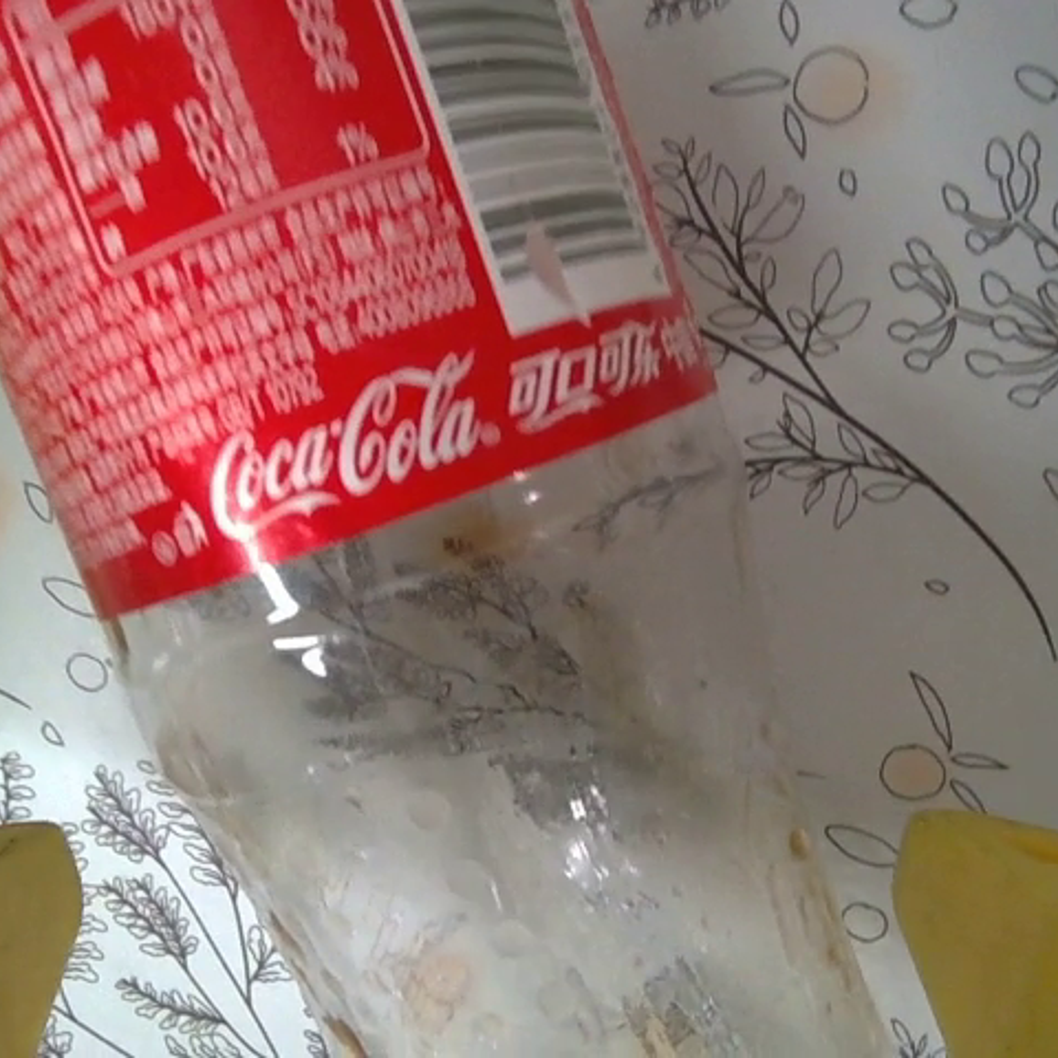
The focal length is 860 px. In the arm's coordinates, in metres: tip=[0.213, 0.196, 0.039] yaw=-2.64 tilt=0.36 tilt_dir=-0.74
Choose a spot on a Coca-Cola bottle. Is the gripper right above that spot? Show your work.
Coca-Cola bottle: pixel (316, 331)
Spot straight below the gripper: (505, 777)
Offset right in the picture ≈ -0.007 m
Offset up in the picture ≈ 0.052 m
Picture right, in the arm's axes = (cos(yaw), sin(yaw)) = (cos(-2.64), sin(-2.64)) = (-0.877, -0.481)
Picture up, in the arm's axes = (-sin(yaw), cos(yaw)) = (0.481, -0.877)
Move = offset right * picture right + offset up * picture up = -0.007 * (-0.877, -0.481) + 0.052 * (0.481, -0.877) = (0.031, -0.042) m
Goal = tip + move = (0.213, 0.196) + (0.031, -0.042) = (0.244, 0.154) m
Length of the move = sqrt(0.031^2 + (-0.042)^2) = 0.052 m
Lined up (within 0.02 m)? 0.052 >= 0.02, so no
